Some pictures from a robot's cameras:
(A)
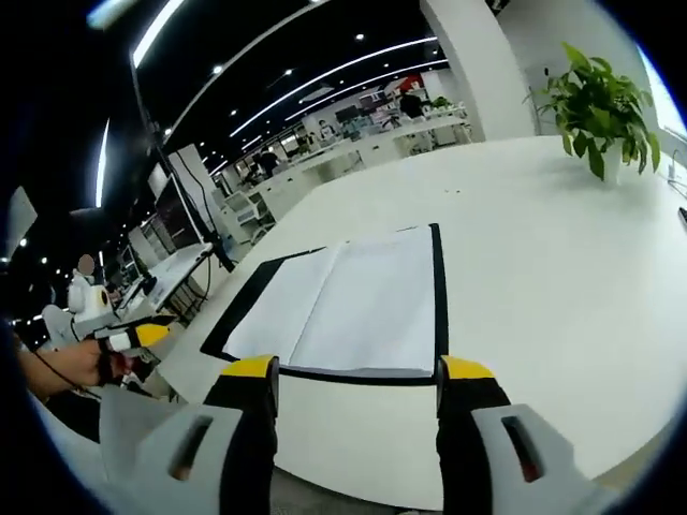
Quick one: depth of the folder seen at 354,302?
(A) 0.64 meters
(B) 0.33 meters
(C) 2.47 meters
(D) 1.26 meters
B
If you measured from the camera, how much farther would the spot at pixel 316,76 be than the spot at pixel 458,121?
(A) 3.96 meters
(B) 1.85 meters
B
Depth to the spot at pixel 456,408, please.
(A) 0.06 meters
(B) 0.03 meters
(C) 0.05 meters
A
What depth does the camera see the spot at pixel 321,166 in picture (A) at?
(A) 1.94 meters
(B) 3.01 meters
B
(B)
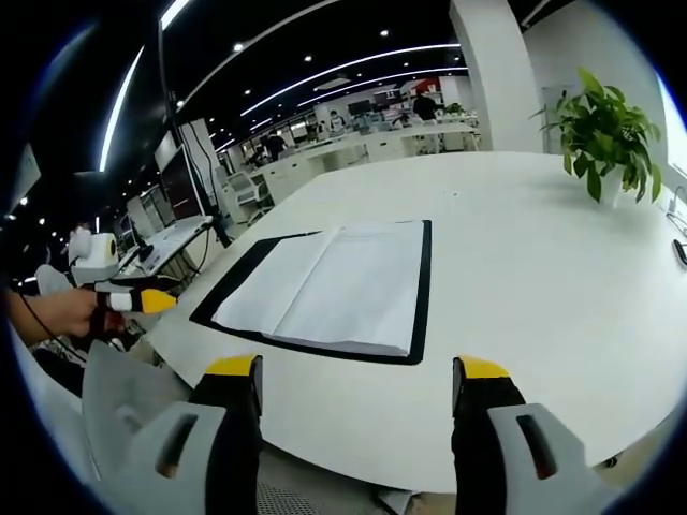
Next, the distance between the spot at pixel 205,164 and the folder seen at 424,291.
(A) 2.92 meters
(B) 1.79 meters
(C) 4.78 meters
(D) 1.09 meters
C
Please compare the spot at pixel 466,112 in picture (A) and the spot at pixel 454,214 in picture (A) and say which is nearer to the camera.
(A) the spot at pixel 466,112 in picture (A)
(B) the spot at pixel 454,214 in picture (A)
B
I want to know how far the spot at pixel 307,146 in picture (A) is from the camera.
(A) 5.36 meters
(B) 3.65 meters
A
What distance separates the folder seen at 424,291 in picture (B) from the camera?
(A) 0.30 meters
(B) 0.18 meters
A
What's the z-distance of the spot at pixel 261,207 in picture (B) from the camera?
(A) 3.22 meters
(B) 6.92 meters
A
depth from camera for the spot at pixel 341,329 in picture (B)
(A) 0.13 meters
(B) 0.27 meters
B
